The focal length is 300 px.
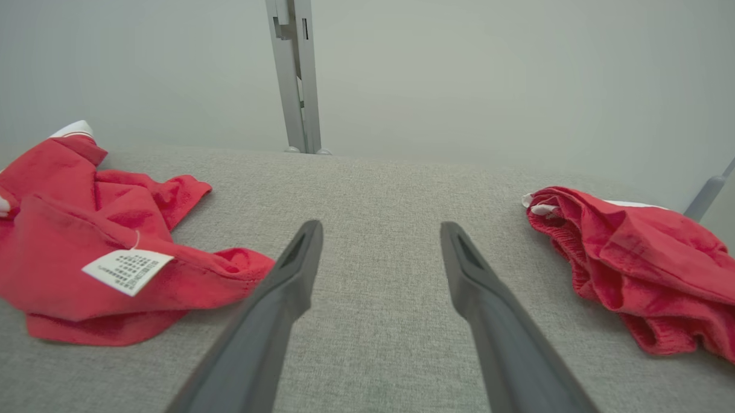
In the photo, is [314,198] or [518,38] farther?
[518,38]

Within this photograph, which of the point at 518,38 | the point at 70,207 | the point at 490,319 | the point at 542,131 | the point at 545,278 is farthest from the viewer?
the point at 542,131

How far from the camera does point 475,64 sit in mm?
569

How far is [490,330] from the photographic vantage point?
0.230 ft

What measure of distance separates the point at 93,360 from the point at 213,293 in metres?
0.077

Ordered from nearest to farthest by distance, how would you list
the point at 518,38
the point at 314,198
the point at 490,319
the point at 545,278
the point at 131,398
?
the point at 490,319 < the point at 131,398 < the point at 545,278 < the point at 314,198 < the point at 518,38

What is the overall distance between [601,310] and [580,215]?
0.065 meters

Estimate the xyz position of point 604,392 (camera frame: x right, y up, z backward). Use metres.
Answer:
(0.127, -0.100, -0.154)

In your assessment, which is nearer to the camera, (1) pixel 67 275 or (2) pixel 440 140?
(1) pixel 67 275

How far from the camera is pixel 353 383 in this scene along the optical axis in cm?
15.5

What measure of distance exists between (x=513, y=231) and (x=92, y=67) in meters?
0.885

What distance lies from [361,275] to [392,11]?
515 mm

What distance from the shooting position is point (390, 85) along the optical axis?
60.6cm

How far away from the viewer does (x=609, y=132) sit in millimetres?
623

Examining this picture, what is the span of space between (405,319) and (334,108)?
1.792 feet

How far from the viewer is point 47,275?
0.159 meters

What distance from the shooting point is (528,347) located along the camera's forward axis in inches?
2.46

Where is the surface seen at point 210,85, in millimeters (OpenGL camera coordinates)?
(-338, 261, -633)

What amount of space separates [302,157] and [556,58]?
0.520 meters

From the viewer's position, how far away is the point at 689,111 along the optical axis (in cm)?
58.1

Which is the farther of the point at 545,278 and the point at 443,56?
the point at 443,56

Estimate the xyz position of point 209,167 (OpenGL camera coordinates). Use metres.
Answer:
(-0.183, 0.045, -0.342)

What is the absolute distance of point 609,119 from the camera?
60.7 centimetres
